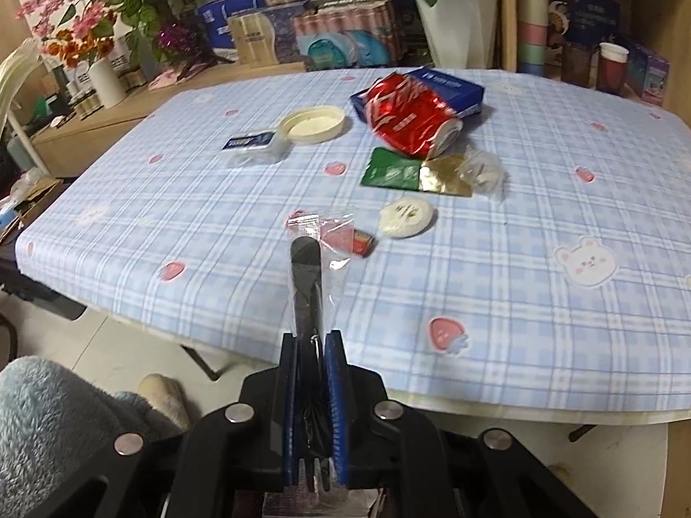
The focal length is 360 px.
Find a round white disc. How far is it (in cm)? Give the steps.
Position in the image: (405, 216)
Edge pixels: (379, 218), (435, 218)
Span in the image = 435 - 379 = 56 px
Actual span: about 5.0 cm
Distance from the camera = focal length * actual span / span in the image = 360 * 5.0 / 56 = 32.1 cm
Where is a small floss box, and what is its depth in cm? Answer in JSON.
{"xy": [252, 146], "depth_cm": 42.1}
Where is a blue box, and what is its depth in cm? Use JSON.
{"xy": [447, 88], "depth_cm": 40.8}
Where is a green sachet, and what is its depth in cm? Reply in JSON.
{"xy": [393, 171], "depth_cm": 34.2}
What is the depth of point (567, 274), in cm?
23.5
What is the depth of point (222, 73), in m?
0.947
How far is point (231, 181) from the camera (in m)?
0.425
